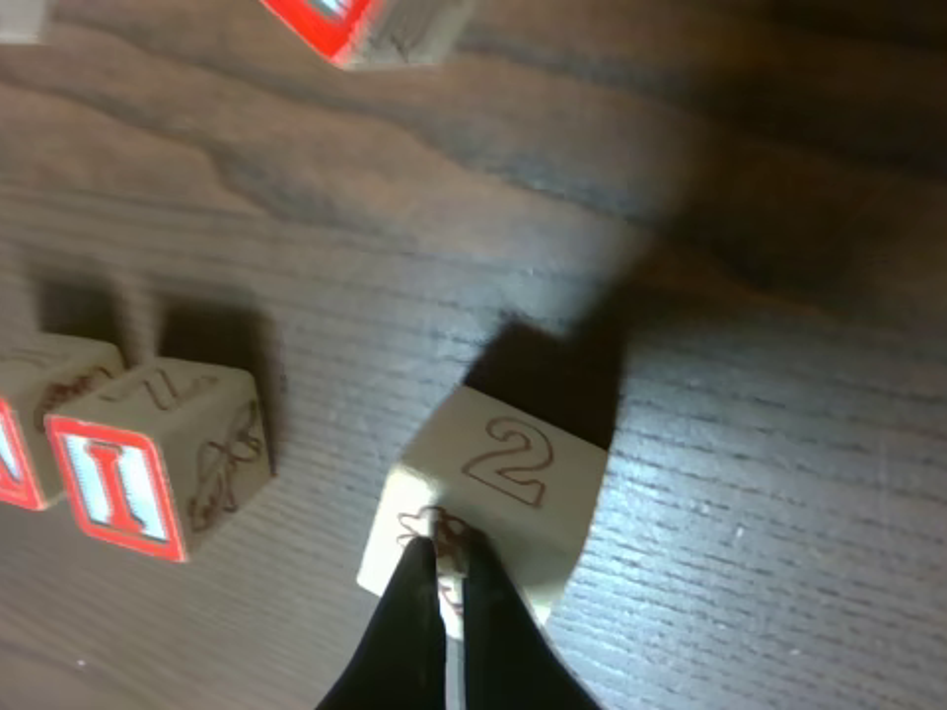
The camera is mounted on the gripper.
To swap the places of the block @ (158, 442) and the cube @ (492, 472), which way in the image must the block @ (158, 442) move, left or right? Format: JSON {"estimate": "right"}
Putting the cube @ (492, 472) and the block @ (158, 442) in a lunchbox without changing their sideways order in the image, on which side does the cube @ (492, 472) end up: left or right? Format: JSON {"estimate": "right"}
